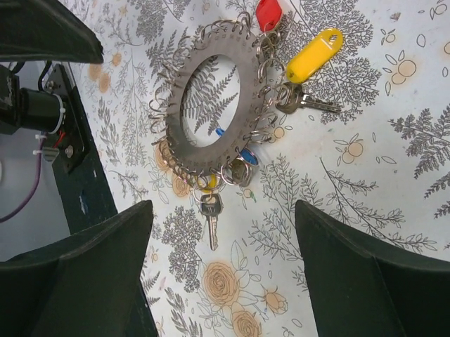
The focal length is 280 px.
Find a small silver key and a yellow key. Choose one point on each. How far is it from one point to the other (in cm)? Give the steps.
Small silver key: pixel (211, 206), depth ≈ 26.3 cm
Yellow key: pixel (327, 43), depth ≈ 20.6 cm
Gap across the image ≈ 15.7 cm
Depth gap = 26.3 - 20.6 = 5.7 cm
Straight-line distance = √(gap across the image² + depth gap²) = √(15.7² + 5.7²) = 16.7 cm
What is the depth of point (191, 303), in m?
0.272
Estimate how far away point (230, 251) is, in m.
0.249
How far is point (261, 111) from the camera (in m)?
0.202
